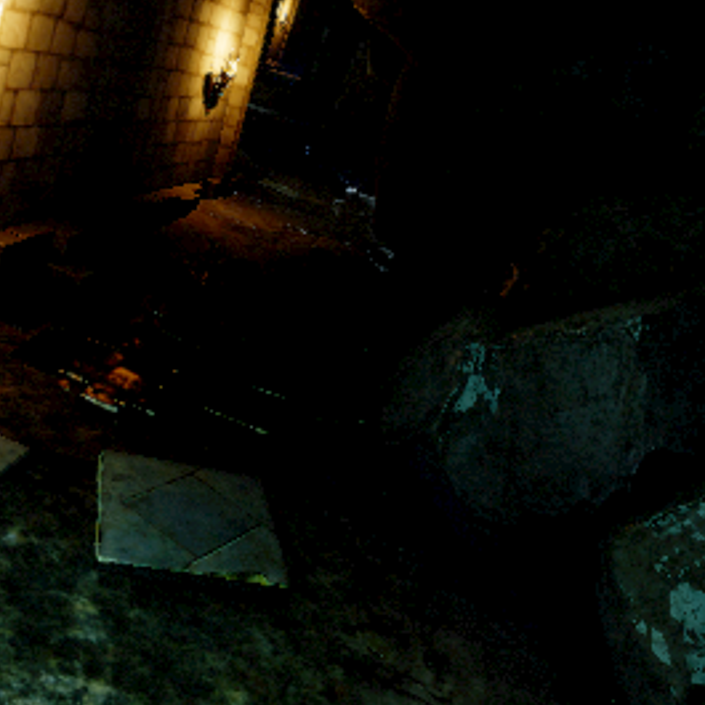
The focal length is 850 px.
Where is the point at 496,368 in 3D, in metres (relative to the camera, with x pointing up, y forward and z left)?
(-0.03, 6.09, -0.97)

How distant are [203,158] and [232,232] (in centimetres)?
151

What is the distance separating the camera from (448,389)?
20.4 feet

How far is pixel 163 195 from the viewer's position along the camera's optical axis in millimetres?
11022

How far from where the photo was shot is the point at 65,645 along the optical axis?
14.0 ft

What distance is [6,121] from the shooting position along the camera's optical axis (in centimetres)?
697

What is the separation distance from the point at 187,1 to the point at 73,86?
2789 millimetres

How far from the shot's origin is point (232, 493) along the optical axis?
231 inches

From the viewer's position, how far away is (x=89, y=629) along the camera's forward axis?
443 centimetres

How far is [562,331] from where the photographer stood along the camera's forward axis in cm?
566

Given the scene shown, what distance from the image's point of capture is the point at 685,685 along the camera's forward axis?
468cm

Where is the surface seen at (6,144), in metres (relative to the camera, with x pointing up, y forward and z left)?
(1.85, 7.11, 3.05)

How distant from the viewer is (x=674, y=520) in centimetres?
502

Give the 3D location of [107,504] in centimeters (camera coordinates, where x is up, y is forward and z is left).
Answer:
(-82, 525, 146)
